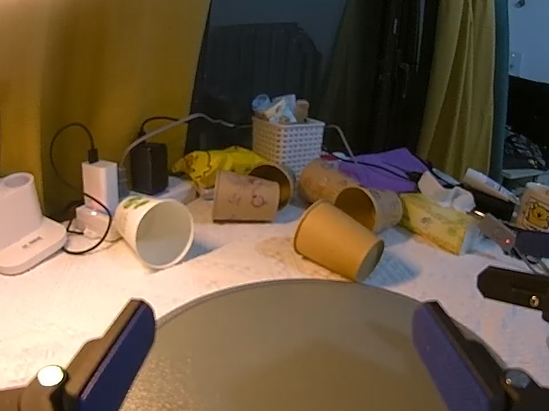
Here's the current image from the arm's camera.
Q1. Left or right: which way does the plain brown paper cup at [329, 237] travel to reach the white cup at [157, 227] in this shot?
A1. left

Q2. I'm curious, is the plain brown paper cup at [329, 237] wider than 9 cm?
A2. no

